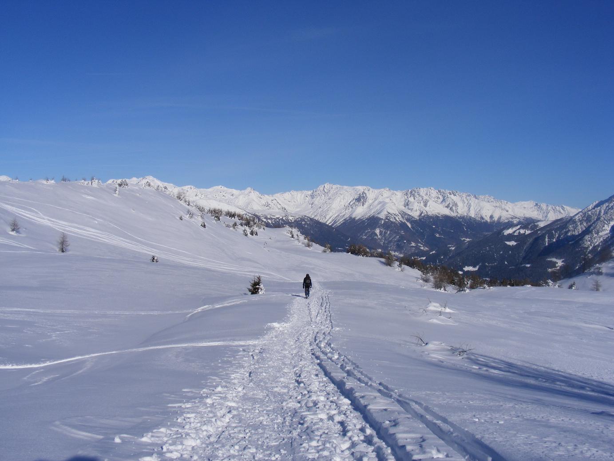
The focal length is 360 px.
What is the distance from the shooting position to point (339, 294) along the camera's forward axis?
95.0 feet

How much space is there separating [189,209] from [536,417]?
78902mm

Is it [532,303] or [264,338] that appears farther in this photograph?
[532,303]

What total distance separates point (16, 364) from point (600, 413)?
11726mm

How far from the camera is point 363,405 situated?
5.95m

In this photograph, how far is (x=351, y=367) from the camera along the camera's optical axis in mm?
8484

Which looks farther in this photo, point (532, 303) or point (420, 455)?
point (532, 303)

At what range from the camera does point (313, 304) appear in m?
22.8

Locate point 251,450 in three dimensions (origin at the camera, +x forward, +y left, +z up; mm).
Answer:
(4414, 676, -2683)

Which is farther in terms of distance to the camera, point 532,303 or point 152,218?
point 152,218

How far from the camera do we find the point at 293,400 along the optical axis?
249 inches

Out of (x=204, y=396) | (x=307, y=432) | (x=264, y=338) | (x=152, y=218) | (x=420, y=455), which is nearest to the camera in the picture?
(x=420, y=455)

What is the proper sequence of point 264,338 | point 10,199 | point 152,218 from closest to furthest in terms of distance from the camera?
point 264,338
point 10,199
point 152,218

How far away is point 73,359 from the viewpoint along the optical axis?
8992 mm

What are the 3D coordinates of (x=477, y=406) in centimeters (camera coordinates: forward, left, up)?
(586, -276, -284)

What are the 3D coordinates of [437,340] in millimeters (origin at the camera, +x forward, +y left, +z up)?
(13375, -4835, -4065)

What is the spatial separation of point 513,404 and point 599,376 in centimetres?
610

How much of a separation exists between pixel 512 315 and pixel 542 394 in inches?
660

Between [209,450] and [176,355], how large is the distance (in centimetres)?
557

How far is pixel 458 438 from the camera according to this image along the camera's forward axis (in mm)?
4633

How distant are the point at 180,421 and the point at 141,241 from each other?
4785 cm

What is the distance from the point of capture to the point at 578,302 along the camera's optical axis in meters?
29.3

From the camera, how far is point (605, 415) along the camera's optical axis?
6.00 m
